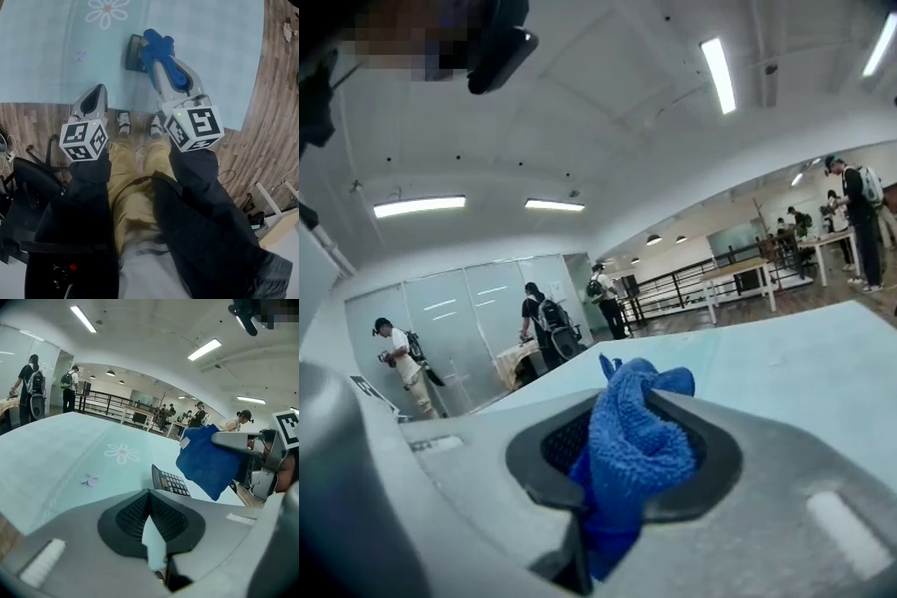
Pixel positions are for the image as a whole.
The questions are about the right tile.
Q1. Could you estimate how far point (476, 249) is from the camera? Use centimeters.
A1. 304.8cm

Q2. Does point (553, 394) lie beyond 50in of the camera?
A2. no

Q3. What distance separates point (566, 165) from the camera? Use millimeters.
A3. 2954mm

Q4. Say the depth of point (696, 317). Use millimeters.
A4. 2881mm

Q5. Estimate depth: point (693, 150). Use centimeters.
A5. 254.3cm

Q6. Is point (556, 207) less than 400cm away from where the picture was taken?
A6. yes

